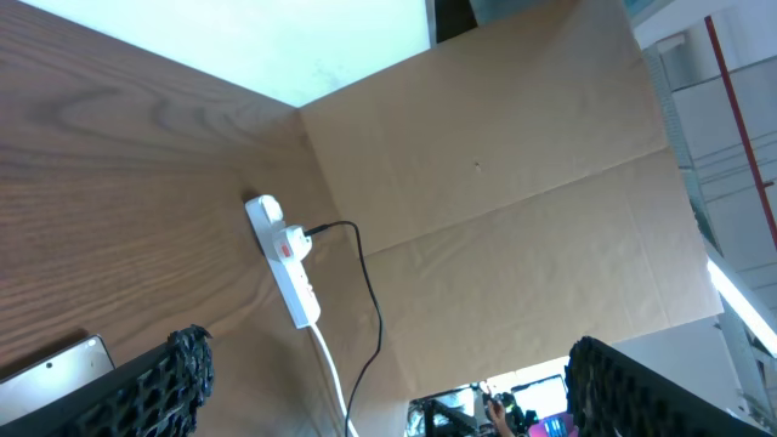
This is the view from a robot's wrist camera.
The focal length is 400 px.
To line the gripper up with the phone in its own frame, it must move 13.0 centimeters down.
Along where the gripper points, the separation between its tips and the phone is 10.8 centimeters.
The left/right gap between the gripper fingers and the phone measures 21.6 centimeters left.
